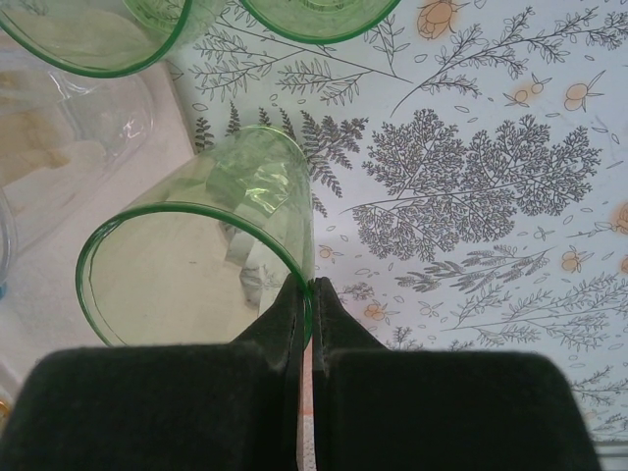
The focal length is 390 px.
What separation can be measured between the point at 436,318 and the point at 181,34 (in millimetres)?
262

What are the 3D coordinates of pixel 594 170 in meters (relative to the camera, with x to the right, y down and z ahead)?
(0.174, -0.040, 0.239)

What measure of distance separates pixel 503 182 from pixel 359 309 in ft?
0.461

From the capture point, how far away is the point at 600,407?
0.345 m

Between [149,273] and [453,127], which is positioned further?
[453,127]

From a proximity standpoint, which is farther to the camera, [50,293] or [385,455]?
[50,293]

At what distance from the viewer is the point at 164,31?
212mm

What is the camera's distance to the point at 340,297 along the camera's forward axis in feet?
0.991

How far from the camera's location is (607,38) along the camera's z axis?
8.05 inches

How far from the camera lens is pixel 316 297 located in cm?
11.7

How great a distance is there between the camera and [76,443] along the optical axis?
1.20 inches

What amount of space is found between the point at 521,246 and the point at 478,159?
0.076 meters

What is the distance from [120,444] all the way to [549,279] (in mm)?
313

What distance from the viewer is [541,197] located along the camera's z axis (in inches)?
9.86

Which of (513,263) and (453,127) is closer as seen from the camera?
(453,127)

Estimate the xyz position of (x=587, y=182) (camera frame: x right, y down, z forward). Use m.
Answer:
(0.173, -0.033, 0.243)

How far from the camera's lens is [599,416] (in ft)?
1.150
